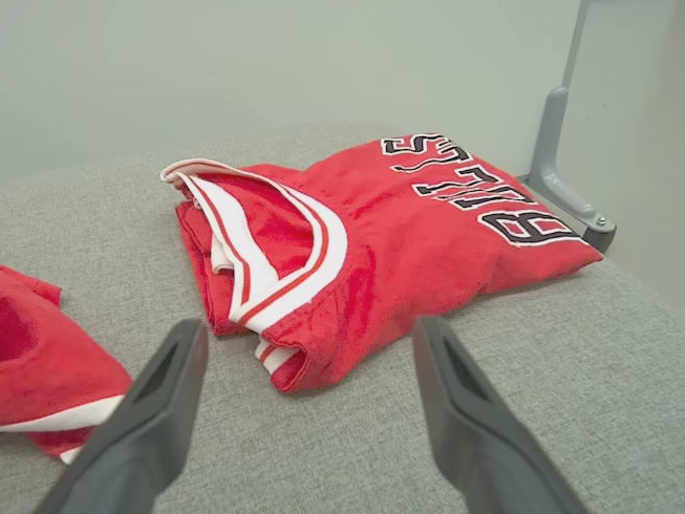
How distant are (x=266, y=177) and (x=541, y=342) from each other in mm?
179

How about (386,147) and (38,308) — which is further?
(386,147)

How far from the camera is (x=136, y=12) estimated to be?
0.640 m

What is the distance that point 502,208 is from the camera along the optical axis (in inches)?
11.86

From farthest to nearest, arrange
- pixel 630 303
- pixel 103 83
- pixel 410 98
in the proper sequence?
pixel 410 98 → pixel 103 83 → pixel 630 303

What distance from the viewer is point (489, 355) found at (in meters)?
0.245

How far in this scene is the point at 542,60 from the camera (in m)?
0.919

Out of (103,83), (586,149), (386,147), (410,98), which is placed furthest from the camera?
(586,149)

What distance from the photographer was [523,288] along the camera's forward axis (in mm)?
287

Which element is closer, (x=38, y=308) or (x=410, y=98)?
(x=38, y=308)

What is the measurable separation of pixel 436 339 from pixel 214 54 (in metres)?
0.700

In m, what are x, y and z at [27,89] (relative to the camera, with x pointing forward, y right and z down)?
(0.631, -0.403, -0.216)

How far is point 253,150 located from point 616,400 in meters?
0.326

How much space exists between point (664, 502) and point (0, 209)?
0.416 m

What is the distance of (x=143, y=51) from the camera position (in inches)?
26.18

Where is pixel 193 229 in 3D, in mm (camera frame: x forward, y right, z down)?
(291, -86, -16)

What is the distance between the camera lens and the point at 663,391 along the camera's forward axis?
239 mm

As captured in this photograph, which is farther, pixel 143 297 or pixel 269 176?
pixel 269 176

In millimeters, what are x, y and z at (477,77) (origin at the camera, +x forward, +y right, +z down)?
(888, 219, -293)

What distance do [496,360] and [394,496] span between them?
87 mm

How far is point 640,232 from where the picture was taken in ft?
4.779

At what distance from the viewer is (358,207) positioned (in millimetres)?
300

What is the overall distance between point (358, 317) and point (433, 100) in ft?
2.360
